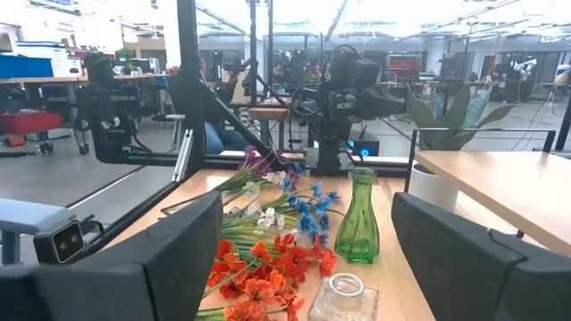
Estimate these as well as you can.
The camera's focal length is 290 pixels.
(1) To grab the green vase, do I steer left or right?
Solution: right
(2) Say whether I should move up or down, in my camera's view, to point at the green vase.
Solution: down
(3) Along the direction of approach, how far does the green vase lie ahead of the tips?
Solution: roughly 25.0 cm
